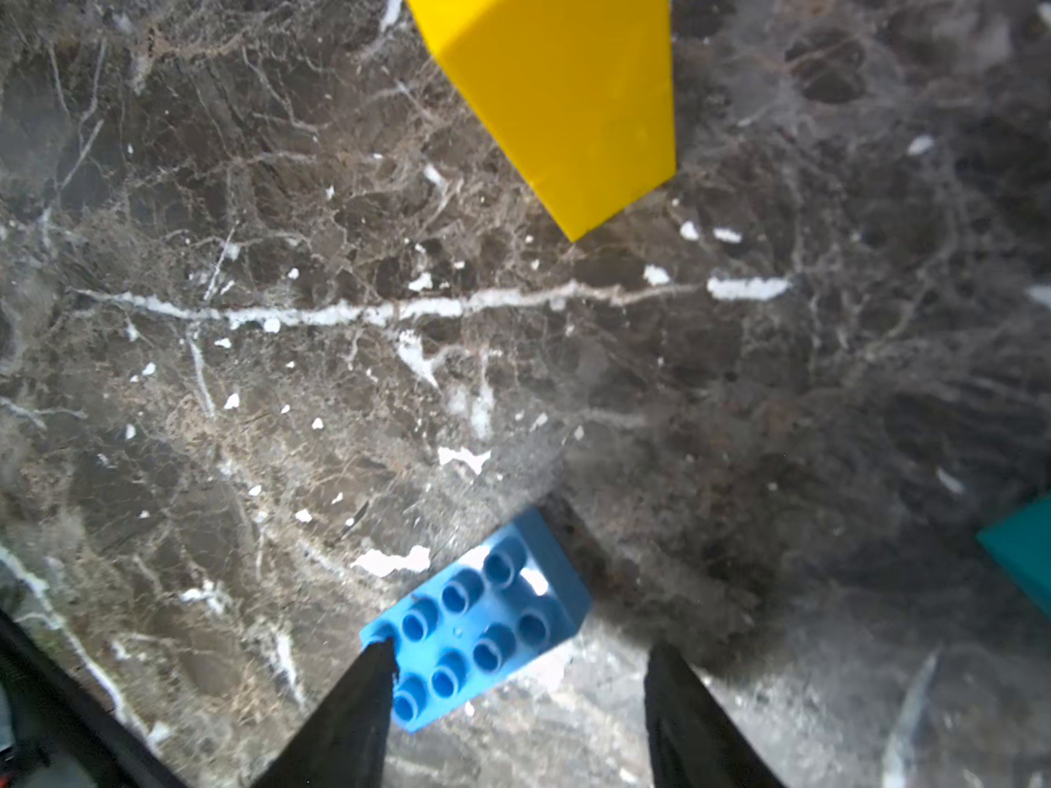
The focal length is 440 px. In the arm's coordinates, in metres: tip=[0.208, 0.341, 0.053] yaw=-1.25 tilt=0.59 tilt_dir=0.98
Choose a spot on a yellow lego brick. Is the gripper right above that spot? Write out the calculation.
Yellow lego brick: pixel (558, 69)
Spot straight below the gripper: (545, 619)
Offset right in the image ≈ 0.015 m
Offset up in the image ≈ 0.098 m
Image right, in the arm's axes = (cos(yaw), sin(yaw)) = (cos(-1.25), sin(-1.25)) = (0.315, -0.949)
Image up, in the arm's axes = (-sin(yaw), cos(yaw)) = (0.949, 0.315)
Move = offset right × image right + offset up × image up = 0.015 × (0.315, -0.949) + 0.098 × (0.949, 0.315) = (0.098, 0.017) m
New position = tip + move = (0.208, 0.341) + (0.098, 0.017) = (0.306, 0.358) m
Length of the move = √(0.098² + 0.017²) = 0.099 m
Lined up (within 0.02 m)? 0.099 ≥ 0.02, so no
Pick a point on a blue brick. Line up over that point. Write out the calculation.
Blue brick: pixel (506, 603)
Spot straight below the gripper: (545, 619)
Offset right in the image ≈ -0.012 m
Offset up in the image ≈ 0.002 m
Image right, in the arm's axes = (cos(yaw), sin(yaw)) = (cos(-1.25), sin(-1.25)) = (0.315, -0.949)
Image up, in the arm's axes = (-sin(yaw), cos(yaw)) = (0.949, 0.315)
Move = offset right × image right + offset up × image up = -0.012 × (0.315, -0.949) + 0.002 × (0.949, 0.315) = (-0.002, 0.012) m
New position = tip + move = (0.208, 0.341) + (-0.002, 0.012) = (0.206, 0.353) m
Length of the move = √((-0.002)² + 0.012²) = 0.012 m
Lined up already (within 0.02 m)? 0.012 < 0.02, so yes
